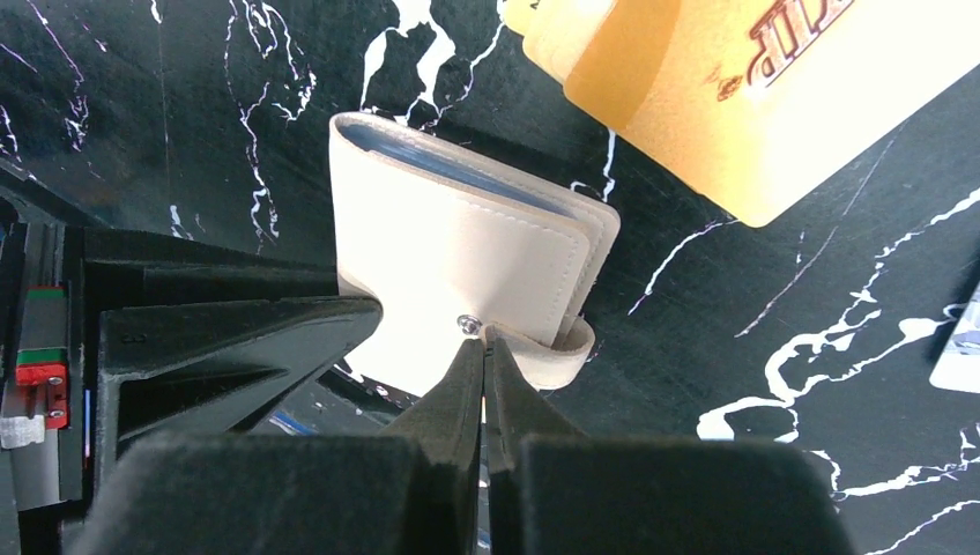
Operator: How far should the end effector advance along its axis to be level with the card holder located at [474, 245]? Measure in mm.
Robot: 14
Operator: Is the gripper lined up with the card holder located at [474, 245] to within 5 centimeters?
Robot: yes
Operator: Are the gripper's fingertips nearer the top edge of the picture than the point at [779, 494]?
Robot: yes
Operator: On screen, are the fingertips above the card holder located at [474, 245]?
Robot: no
